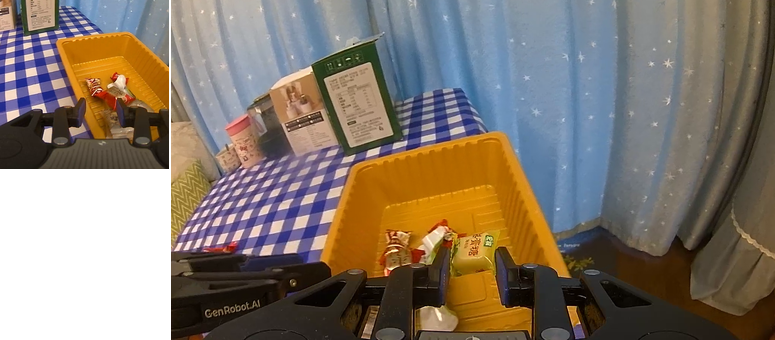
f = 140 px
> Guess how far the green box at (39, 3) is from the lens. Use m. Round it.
0.36 m
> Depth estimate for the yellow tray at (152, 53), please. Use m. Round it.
0.30 m
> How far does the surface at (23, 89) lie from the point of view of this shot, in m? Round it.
0.28 m
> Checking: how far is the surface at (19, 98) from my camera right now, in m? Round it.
0.27 m
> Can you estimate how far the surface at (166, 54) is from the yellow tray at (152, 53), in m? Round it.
0.81 m
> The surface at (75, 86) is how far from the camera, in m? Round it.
0.22 m
